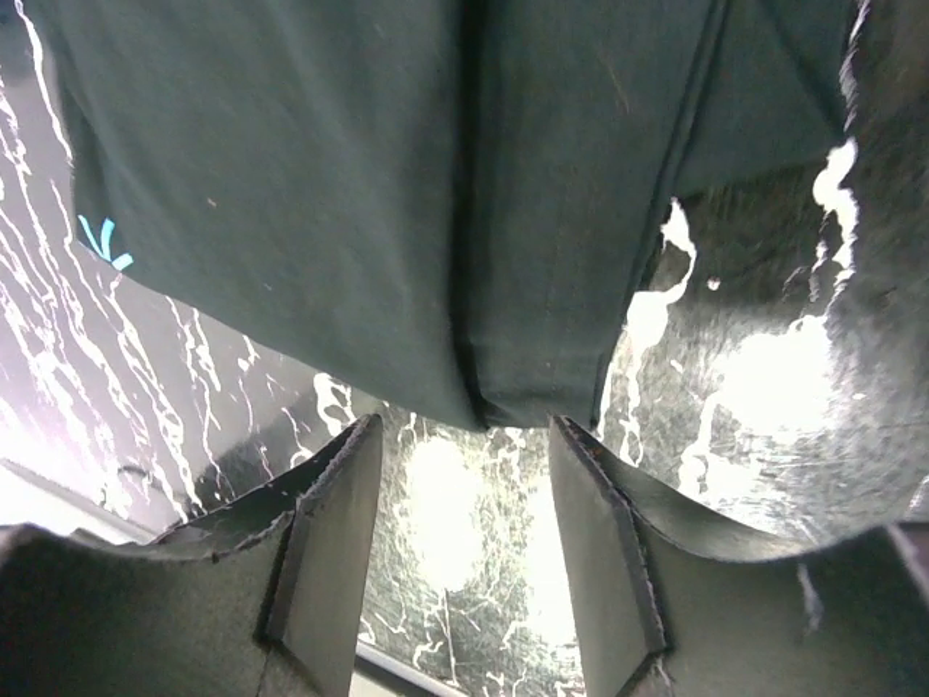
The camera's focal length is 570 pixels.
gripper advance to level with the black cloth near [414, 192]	2.3 inches
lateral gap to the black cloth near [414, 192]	Left by 0.5 inches
